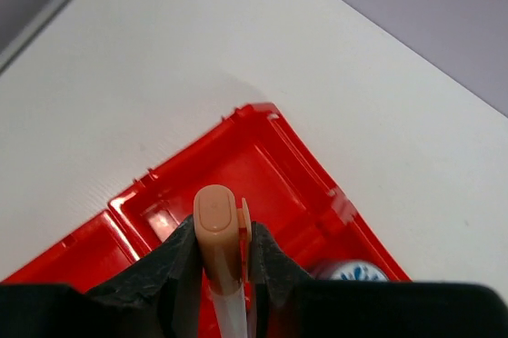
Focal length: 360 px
the peach-pink stick at pixel (x=214, y=217) depth estimate (millimeters):
125
L/R of the red tray at pixel (x=283, y=163) w.r.t. gripper:
right
the red tray at pixel (x=283, y=163) approach depth from the jaw tips (millimeters):
164
